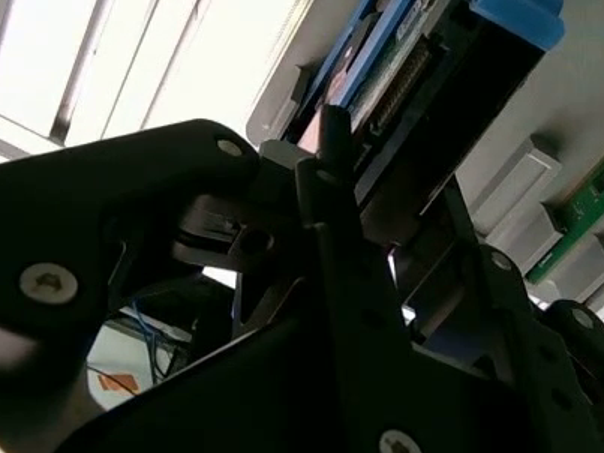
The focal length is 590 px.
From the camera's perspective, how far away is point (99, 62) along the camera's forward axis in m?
0.287

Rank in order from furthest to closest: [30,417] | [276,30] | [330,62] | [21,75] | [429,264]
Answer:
[21,75]
[276,30]
[330,62]
[429,264]
[30,417]

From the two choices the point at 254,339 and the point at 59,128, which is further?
the point at 59,128

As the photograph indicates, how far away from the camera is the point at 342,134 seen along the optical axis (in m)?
0.136

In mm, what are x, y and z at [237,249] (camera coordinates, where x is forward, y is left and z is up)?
(111, 12, -4)

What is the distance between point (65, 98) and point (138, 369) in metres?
1.193

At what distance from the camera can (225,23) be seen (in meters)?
0.269

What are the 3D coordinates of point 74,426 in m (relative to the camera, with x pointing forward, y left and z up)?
(0.070, 0.026, -0.023)

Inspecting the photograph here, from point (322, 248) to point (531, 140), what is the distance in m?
0.208

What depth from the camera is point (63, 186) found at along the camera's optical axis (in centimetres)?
8.6

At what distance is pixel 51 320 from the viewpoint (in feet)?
0.221

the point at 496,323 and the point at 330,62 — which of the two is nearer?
the point at 496,323

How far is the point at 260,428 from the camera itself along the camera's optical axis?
71 millimetres

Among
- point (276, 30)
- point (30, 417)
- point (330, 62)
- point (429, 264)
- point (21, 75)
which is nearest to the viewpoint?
point (30, 417)

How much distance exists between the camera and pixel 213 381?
74 mm

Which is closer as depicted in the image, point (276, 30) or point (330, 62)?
point (330, 62)

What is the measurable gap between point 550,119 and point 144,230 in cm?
22.1

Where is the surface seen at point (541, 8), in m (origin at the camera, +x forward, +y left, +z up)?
(0.111, -0.046, 0.042)

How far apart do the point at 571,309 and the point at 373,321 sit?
60mm

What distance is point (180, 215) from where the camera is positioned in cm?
10.5

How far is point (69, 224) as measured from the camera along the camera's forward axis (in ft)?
0.263

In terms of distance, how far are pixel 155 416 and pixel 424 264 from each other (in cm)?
8.1
